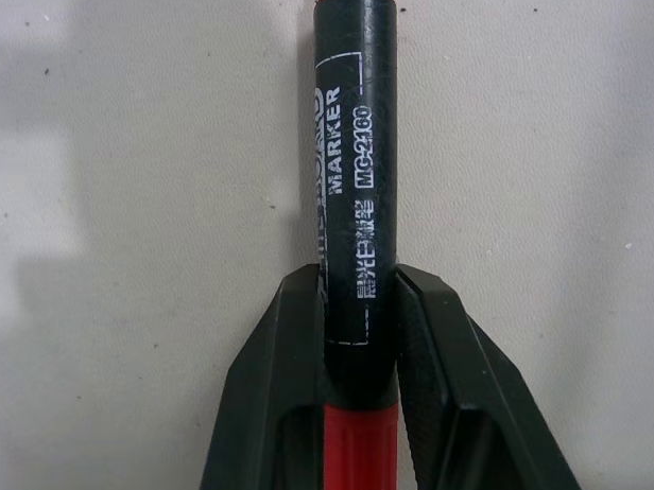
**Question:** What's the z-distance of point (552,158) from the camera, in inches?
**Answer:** 4.0 in.

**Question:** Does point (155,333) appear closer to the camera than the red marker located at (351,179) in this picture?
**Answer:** No.

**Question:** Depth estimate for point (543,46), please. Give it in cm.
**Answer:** Around 9.8 cm.

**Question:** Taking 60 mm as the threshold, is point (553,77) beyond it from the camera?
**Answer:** Yes.

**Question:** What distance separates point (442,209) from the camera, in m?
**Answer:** The depth is 0.102 m.

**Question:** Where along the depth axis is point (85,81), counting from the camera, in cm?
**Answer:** I'd estimate 10.4 cm.

